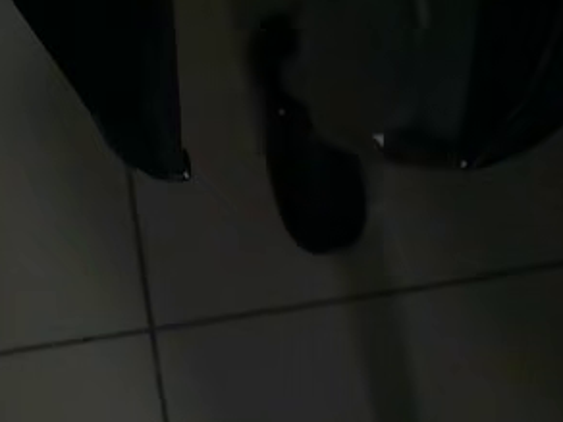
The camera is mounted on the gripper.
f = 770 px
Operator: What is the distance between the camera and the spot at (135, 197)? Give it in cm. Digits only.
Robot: 61.6
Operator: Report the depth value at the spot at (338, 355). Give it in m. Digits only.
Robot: 0.611
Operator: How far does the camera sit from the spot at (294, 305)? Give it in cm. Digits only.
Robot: 61.4
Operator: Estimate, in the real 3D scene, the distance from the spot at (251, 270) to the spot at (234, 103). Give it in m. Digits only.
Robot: 0.137
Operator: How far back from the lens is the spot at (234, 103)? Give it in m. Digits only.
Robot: 0.628
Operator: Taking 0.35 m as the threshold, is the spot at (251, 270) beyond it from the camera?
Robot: yep
